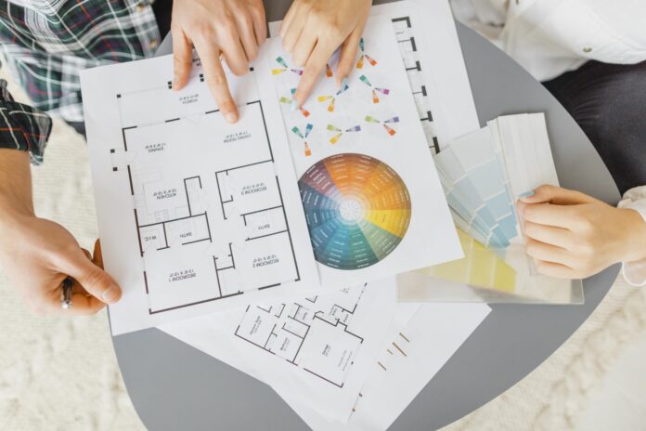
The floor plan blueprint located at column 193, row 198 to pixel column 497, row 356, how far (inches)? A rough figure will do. 14
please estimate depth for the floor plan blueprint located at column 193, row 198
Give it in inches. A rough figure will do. 32
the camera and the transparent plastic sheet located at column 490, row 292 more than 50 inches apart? nope
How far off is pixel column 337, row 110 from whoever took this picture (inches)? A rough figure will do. 33
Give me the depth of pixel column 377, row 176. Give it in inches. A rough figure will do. 33
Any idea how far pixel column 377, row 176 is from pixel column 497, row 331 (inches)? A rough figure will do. 8
